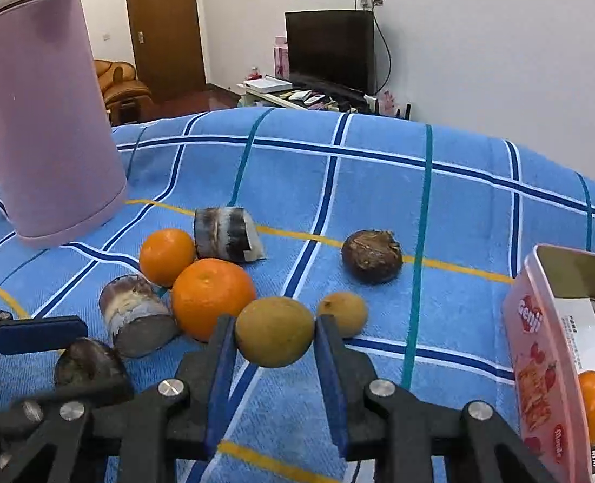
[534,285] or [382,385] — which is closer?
[382,385]

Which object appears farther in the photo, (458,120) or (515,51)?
(458,120)

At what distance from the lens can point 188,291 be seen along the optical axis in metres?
0.163

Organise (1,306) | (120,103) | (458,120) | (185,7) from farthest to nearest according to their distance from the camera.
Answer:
(185,7)
(120,103)
(458,120)
(1,306)

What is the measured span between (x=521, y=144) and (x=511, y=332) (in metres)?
1.245

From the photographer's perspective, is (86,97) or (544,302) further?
(86,97)

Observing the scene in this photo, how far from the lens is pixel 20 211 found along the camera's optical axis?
22.4 centimetres

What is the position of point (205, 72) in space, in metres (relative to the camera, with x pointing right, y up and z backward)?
(-1.219, 2.299, -3.972)

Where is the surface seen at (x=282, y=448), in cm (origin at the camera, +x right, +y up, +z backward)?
(-0.5, -9.1, -12.7)

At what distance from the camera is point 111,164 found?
275mm

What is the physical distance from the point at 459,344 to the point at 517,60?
1.287 meters

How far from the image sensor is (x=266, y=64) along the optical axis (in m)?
2.589

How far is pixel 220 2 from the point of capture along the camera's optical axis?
2.920 metres

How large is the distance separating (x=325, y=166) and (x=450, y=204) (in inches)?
4.16

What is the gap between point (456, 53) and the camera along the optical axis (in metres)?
1.138

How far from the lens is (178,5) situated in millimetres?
3264

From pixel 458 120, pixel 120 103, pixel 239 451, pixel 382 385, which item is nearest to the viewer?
pixel 382 385

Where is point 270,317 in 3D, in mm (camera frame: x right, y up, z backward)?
(-9, -26, -110)

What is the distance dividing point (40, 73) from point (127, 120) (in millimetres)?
3197

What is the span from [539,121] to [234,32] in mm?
3020

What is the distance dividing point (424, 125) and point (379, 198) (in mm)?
89

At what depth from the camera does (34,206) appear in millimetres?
224

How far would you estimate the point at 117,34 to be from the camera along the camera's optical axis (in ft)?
10.140
